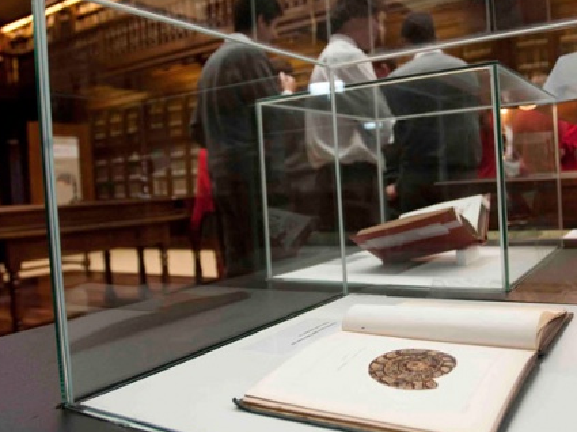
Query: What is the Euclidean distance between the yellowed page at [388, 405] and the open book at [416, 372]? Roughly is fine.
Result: 6 cm
